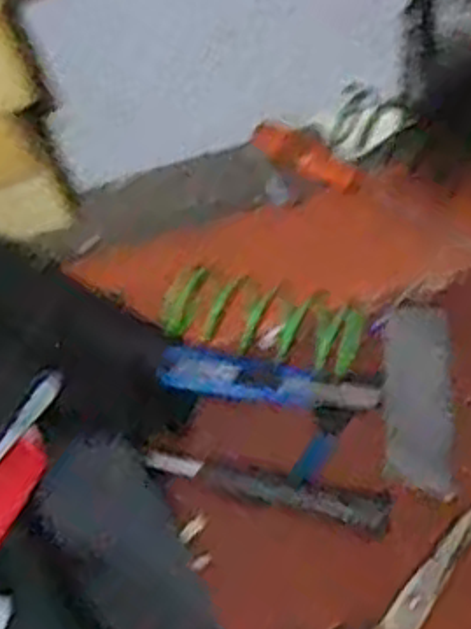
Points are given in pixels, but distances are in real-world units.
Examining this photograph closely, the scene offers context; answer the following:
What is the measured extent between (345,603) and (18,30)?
44.6 cm

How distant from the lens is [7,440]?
68.7cm

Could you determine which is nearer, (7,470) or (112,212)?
(7,470)

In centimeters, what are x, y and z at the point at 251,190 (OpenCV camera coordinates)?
(1.3, -10.6, 83.3)

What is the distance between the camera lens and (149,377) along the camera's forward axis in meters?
0.72

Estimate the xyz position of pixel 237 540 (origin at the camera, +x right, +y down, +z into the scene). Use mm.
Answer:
(2, 152, 685)

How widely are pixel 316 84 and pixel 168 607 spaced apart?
1.463 ft

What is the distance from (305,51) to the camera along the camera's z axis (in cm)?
82.4

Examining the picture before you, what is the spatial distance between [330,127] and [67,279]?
26.0 cm

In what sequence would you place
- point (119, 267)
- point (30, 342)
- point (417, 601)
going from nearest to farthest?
point (417, 601), point (30, 342), point (119, 267)

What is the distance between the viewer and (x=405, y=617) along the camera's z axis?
0.64 meters

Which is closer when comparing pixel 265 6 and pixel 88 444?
pixel 88 444

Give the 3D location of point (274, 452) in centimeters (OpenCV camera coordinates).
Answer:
(2.8, 9.7, 70.8)

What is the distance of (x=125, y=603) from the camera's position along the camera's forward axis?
663mm

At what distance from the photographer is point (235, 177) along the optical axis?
83.0 centimetres

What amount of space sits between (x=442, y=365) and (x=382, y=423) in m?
0.07

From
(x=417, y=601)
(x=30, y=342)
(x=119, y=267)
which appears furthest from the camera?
(x=119, y=267)

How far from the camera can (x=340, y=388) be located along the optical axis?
28.54 inches

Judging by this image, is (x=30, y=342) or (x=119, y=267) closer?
(x=30, y=342)

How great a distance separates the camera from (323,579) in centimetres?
67.1

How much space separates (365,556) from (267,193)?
0.32 m

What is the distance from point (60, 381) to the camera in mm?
707

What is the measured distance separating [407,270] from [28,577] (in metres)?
0.36
